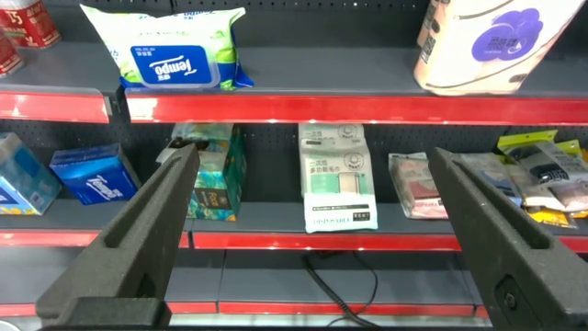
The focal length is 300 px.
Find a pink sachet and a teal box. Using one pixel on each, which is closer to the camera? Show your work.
Pink sachet: at (418, 188), depth ≈ 77.9 cm
Teal box: at (216, 179), depth ≈ 61.3 cm
Compare the depths: 61.3 < 77.9
Answer: teal box
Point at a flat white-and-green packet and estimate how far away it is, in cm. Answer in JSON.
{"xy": [335, 179], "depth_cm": 72.8}
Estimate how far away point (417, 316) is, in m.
1.051
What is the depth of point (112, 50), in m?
0.372
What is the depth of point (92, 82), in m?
0.424
